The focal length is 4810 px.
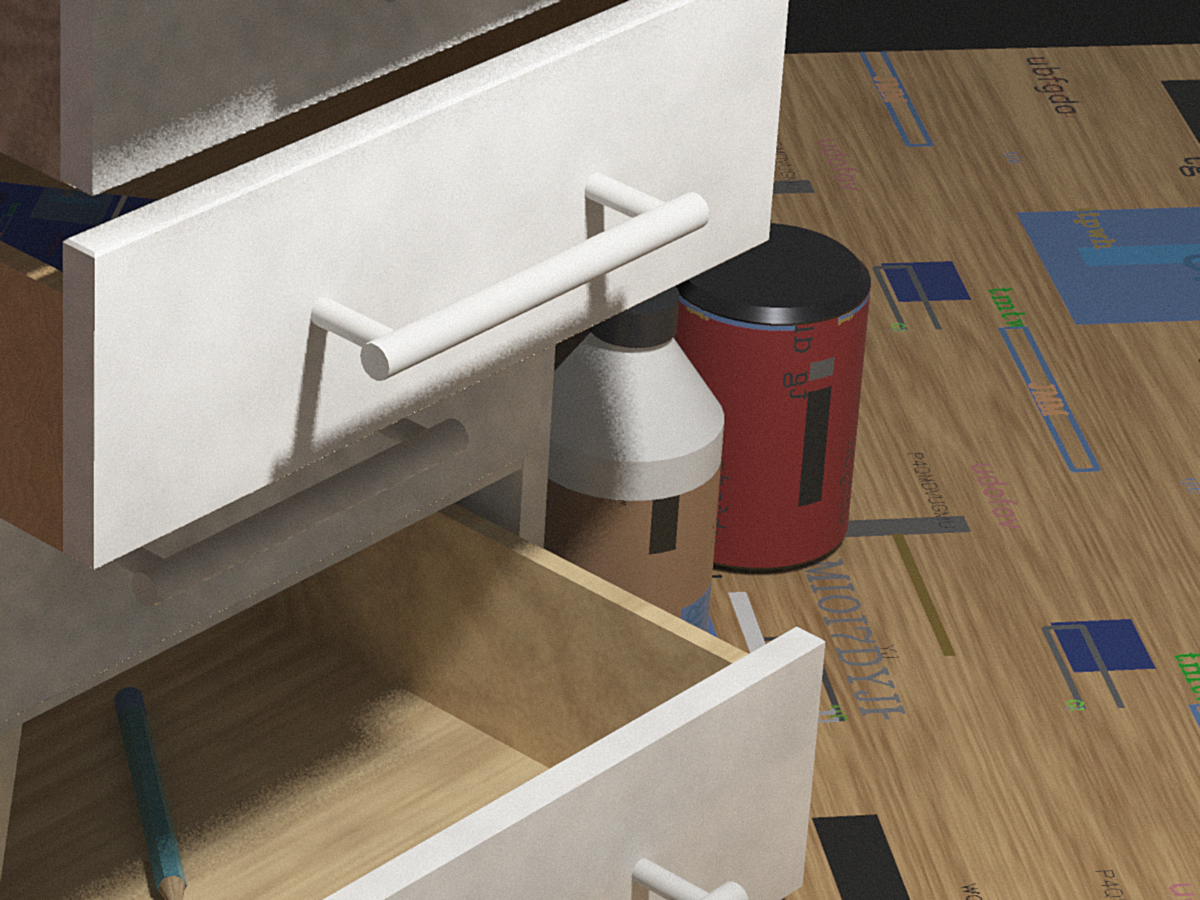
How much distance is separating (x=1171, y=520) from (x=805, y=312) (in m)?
0.19

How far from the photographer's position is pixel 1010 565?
69.61 inches

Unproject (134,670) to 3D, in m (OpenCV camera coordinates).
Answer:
(-0.159, 0.075, 1.645)

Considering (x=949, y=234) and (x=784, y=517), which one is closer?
(x=784, y=517)

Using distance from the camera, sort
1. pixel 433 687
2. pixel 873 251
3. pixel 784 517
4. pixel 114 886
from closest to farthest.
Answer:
pixel 114 886, pixel 433 687, pixel 784 517, pixel 873 251

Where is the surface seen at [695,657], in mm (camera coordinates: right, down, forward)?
(31, 66, 1539)

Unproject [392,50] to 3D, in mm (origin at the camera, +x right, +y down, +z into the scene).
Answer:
(-56, -108, 1295)

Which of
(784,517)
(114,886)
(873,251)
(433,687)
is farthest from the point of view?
(873,251)

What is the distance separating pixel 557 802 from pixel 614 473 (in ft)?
0.68

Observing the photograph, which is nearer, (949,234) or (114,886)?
(114,886)

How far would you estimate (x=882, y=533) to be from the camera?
1783 mm

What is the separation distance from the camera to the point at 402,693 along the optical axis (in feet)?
5.39

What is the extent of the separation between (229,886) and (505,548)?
14.6 cm

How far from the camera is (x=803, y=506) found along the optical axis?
1739 millimetres

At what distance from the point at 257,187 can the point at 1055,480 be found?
0.62 metres

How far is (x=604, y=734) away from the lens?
1582mm

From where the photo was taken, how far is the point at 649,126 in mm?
1397

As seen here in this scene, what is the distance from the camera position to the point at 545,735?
1.60m

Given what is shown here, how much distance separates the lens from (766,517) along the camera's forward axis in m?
1.74

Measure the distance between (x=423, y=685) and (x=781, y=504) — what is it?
171 mm

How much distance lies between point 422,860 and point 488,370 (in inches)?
5.66

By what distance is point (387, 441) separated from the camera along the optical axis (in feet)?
4.94

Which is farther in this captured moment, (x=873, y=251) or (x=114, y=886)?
(x=873, y=251)
